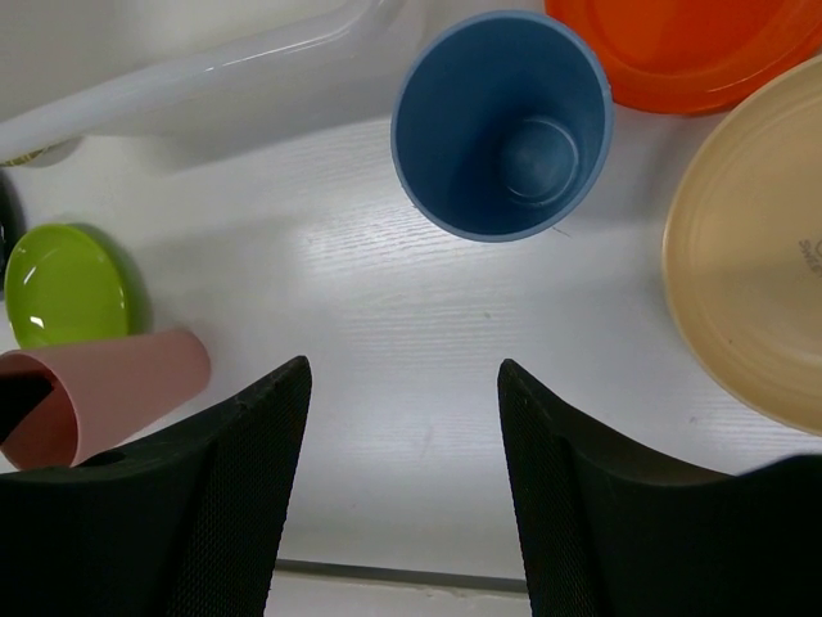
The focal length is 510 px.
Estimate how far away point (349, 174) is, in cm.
35.6
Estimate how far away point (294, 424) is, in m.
0.132
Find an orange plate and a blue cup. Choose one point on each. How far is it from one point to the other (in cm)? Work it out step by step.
Orange plate: at (674, 57), depth: about 27.4 cm
Blue cup: at (504, 125), depth: about 30.5 cm
Offset across the image: about 9.4 cm
Depth offset = 30.5 - 27.4 = 3.1 cm
Straight-line distance = sqrt(offset across the image^2 + depth offset^2) = sqrt(9.4^2 + 3.1^2) = 9.9 cm
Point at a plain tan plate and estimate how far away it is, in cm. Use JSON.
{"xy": [743, 232], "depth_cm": 27.9}
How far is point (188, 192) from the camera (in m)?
0.404
